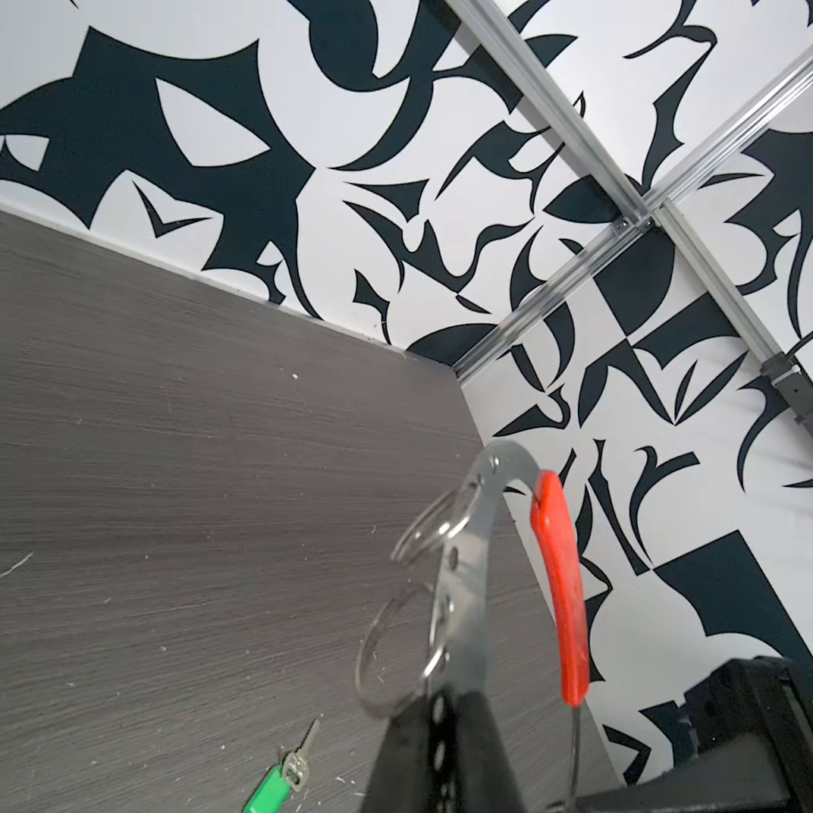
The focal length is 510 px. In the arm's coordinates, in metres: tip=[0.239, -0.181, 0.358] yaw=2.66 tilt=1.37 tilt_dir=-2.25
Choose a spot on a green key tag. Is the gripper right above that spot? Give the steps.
Green key tag: pixel (264, 804)
Where the gripper would land: below the picture
Gap right in the picture ≈ 0.144 m
Gap up in the picture ≈ 0.072 m
Picture right, in the arm's axes = (cos(yaw), sin(yaw)) = (cos(2.66), sin(2.66)) = (-0.886, 0.463)
Picture up, in the arm's axes = (-sin(yaw), cos(yaw)) = (-0.463, -0.886)
Move = gap right × picture right + gap up × picture up = 0.144 × (-0.886, 0.463) + 0.072 × (-0.463, -0.886) = (-0.161, 0.003) m
Target = tip + move = (0.239, -0.181) + (-0.161, 0.003) = (0.078, -0.178) m
Distance to move = √((-0.161)² + 0.003²) = 0.161 m
Lined up (within 0.02 m)? 0.161 ≥ 0.02, so no
